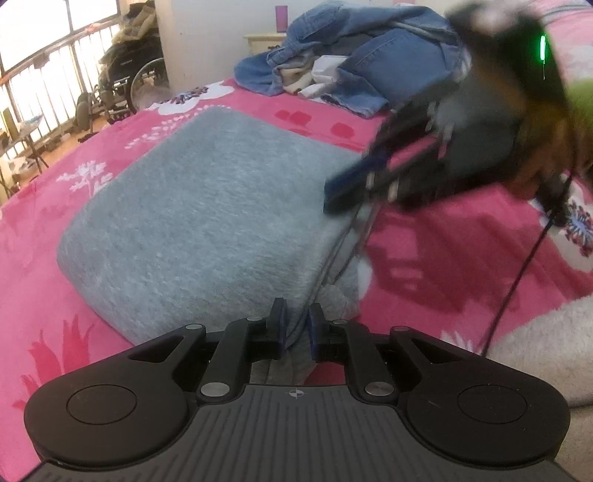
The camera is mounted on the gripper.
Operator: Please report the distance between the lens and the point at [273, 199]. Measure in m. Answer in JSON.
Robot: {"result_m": 0.214}
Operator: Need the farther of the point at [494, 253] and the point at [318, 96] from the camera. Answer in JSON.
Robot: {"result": "point at [318, 96]"}
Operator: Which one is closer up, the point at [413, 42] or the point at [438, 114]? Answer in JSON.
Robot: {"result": "point at [438, 114]"}
